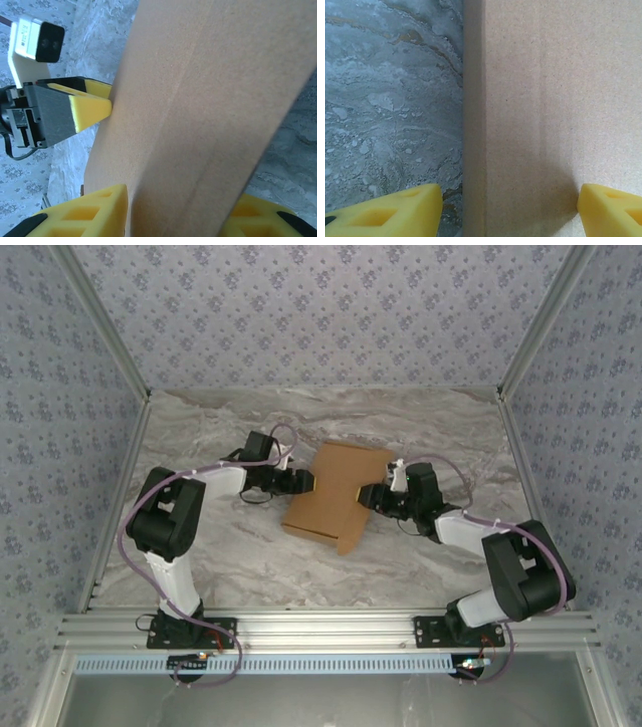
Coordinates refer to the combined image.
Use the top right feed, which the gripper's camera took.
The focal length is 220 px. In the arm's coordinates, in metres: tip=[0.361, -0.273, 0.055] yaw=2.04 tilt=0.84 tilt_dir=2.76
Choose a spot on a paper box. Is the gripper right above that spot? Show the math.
Paper box: at (561, 90)
Where the gripper would land: (511, 196)
Offset right in the image ~ 0.019 m
Offset up in the image ~ 0.046 m
Image right, in the arm's axes = (cos(yaw), sin(yaw)) = (cos(2.04), sin(2.04)) = (-0.452, 0.892)
Image up, in the arm's axes = (-sin(yaw), cos(yaw)) = (-0.892, -0.452)
Move = offset right * image right + offset up * image up = 0.019 * (-0.452, 0.892) + 0.046 * (-0.892, -0.452) = (-0.050, -0.004) m
Goal = tip + move = (0.361, -0.273) + (-0.050, -0.004) = (0.311, -0.277) m
Length of the move = sqrt((-0.050)**2 + (-0.004)**2) = 0.050 m
Lined up (within 0.02 m)? 0.050 >= 0.02, so no
